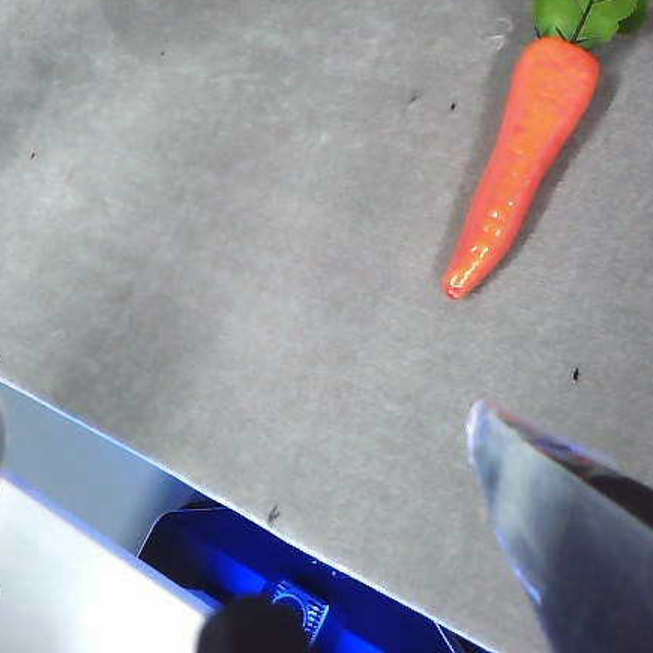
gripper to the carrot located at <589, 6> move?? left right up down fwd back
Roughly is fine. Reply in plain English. Go 170 millimetres right, 82 millimetres up and 244 millimetres forward.
